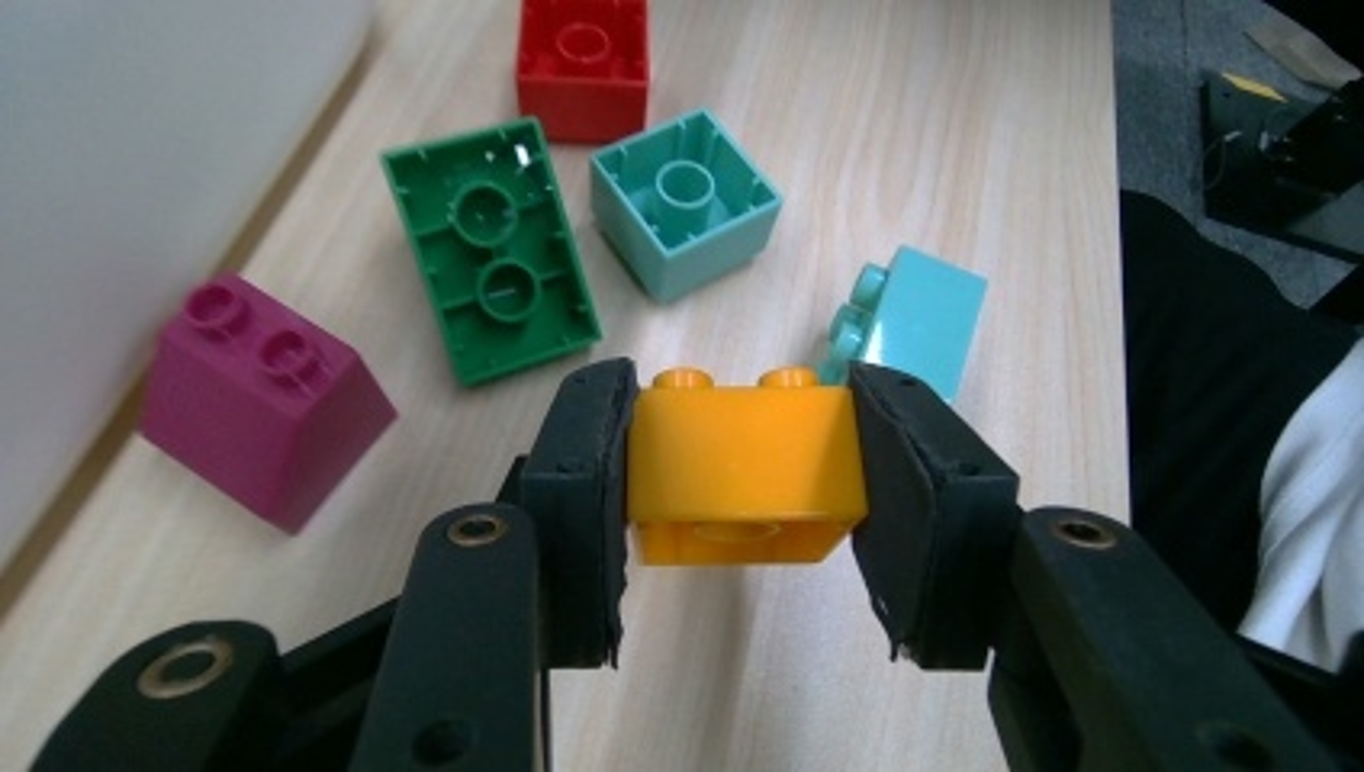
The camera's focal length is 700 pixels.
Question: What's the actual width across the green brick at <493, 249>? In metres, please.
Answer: That'd be about 0.031 metres.

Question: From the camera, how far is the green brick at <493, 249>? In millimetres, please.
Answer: Close to 147 millimetres.

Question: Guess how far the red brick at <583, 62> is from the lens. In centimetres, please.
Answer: Estimated at 16.9 centimetres.

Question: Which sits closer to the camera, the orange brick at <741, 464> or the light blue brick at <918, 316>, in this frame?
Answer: the orange brick

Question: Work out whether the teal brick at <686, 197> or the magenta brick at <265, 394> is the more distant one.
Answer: I think the teal brick.

